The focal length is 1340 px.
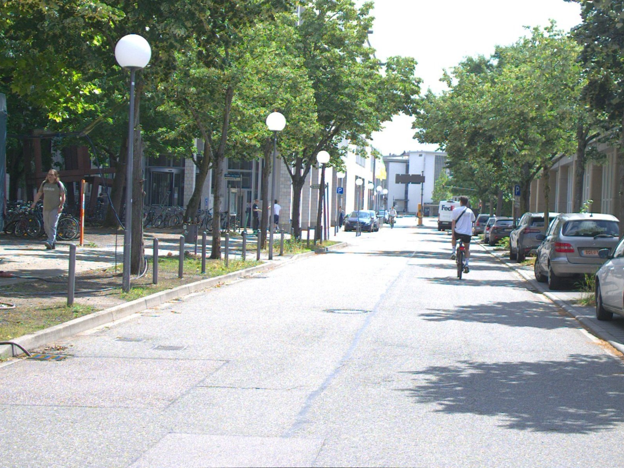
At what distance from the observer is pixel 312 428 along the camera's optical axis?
9778 millimetres

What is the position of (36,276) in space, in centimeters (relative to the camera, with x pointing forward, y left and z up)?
(2258, 466, -72)

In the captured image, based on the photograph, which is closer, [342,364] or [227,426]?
[227,426]

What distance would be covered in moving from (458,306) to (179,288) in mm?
4727

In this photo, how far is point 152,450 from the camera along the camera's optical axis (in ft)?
28.6

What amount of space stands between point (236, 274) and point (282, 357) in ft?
45.2

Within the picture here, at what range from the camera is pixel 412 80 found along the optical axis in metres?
50.5

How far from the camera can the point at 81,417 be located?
994cm

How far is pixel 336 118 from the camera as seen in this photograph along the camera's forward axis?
48503 mm

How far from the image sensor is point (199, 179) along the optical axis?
7518 cm

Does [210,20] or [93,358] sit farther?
[210,20]

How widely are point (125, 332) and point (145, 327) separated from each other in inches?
26.9

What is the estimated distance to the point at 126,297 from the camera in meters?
19.9

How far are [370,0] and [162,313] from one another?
111 feet

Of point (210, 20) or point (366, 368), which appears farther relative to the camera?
point (210, 20)

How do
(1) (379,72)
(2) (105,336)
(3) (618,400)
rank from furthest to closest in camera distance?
(1) (379,72) → (2) (105,336) → (3) (618,400)

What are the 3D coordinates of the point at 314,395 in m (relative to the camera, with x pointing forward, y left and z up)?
(11.58, -0.02, -1.39)

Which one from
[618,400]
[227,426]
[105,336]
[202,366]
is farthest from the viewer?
[105,336]

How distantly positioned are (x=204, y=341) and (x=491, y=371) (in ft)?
12.3

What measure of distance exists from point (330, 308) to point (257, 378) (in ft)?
28.0

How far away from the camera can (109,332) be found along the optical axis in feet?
53.7

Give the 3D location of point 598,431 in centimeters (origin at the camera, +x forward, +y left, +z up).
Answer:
(999, -214, -146)

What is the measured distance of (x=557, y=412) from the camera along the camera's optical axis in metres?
10.8
